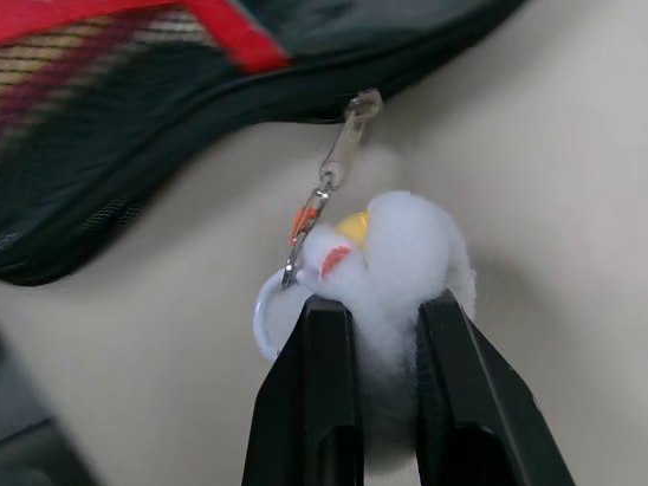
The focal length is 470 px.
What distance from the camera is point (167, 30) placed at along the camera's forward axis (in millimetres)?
149

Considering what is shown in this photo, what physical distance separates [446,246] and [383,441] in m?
0.035

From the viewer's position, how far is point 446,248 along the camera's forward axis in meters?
0.084

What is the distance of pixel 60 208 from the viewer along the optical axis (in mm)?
140

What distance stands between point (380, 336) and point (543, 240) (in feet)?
0.268

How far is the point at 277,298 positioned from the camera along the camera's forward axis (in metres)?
0.104

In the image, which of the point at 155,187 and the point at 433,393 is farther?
the point at 155,187

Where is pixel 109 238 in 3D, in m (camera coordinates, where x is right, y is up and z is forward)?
(-0.072, 0.002, 0.157)

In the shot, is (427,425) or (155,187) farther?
(155,187)

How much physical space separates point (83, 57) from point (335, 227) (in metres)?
0.109

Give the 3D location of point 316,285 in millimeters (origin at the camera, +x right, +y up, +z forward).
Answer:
(-1, -8, 87)

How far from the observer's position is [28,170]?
0.141m

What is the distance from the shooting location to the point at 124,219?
0.155m

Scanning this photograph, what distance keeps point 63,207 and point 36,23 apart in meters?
0.065

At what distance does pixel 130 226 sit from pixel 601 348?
0.486ft

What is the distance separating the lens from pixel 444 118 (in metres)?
0.149

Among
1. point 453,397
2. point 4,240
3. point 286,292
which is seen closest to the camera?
point 453,397

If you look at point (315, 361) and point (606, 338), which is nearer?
point (315, 361)

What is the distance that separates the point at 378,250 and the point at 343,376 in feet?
0.085

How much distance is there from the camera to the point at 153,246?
0.157 meters

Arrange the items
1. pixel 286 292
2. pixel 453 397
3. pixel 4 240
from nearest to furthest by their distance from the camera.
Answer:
pixel 453 397 → pixel 286 292 → pixel 4 240

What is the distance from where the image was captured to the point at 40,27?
0.152 meters

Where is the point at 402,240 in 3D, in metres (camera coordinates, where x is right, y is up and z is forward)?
(0.014, 0.000, 0.082)
